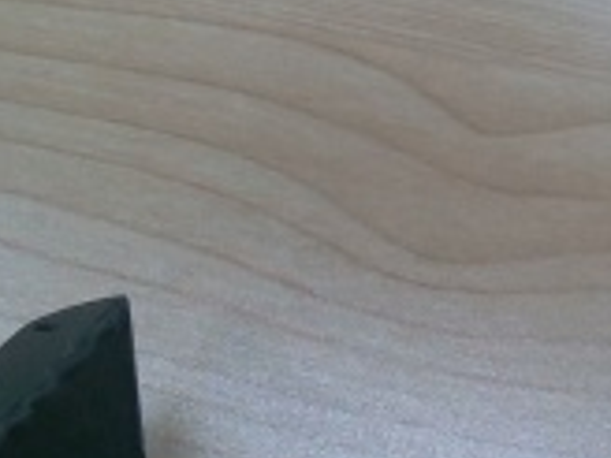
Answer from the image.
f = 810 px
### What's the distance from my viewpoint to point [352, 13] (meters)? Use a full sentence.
The distance between the lens and point [352, 13] is 0.144 meters.

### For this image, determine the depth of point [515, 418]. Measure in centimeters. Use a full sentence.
The distance between the lens and point [515, 418] is 10.2 centimeters.

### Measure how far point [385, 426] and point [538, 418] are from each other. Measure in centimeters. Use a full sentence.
The actual distance between point [385, 426] and point [538, 418] is close to 2.0 centimeters.

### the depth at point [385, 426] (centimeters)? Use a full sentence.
The depth of point [385, 426] is 10.4 centimeters.

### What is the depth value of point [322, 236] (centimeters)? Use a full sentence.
Looking through the camera, point [322, 236] is about 12.0 centimeters away.

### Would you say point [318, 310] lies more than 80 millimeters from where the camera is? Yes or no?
yes

